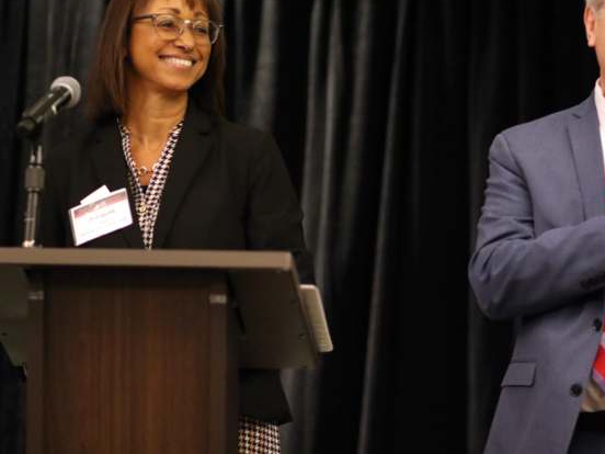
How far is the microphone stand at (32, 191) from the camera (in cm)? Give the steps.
Edges: (36, 136), (32, 247)
Physical span across the view: about 21.5 cm
Span in the image = sqrt((36 - 32)^2 + (247 - 136)^2) = 111 px
Focal length: about 2520 px
Depth = focal length * physical span / span in the image = 2520 * 21.5 / 111 = 488.1 cm
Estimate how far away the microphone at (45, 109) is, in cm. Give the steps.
Edges: (17, 128), (79, 82)
Physical span across the view: about 15.5 cm
Span in the image = sqrt((79 - 17)^2 + (128 - 82)^2) = 77 px
Depth = focal length * physical span / span in the image = 2520 * 15.5 / 77 = 507.3 cm
